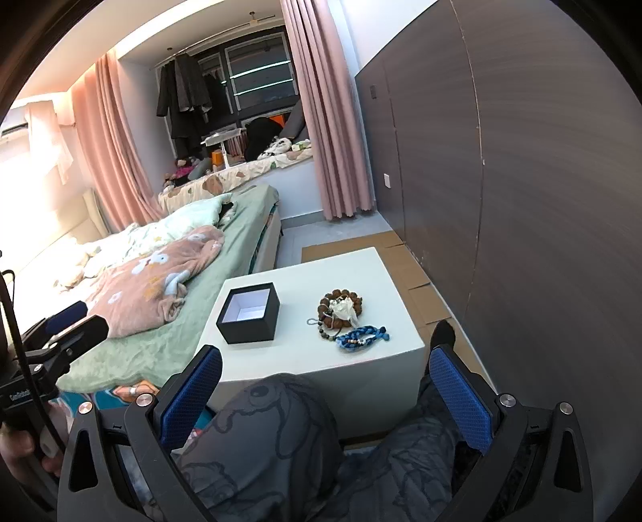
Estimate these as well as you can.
The camera sees the spot at [318, 197] at a depth of 80.5 in.
The range from the camera to the open black box at [248, 308] is 21.9 in.
The dark panelled wall at [521, 180] has a depth from the camera of 16.1 in.
The scene depth at the spot at [268, 117] is 90.7 in.
The distance from the camera to the bed at [160, 289] is 24.1 in.
The straight-line distance between the bed at [160, 289] and the dark panelled wall at [521, 180] is 39.3 in.
The distance from the camera to the spot at [342, 131] is 64.0 in.
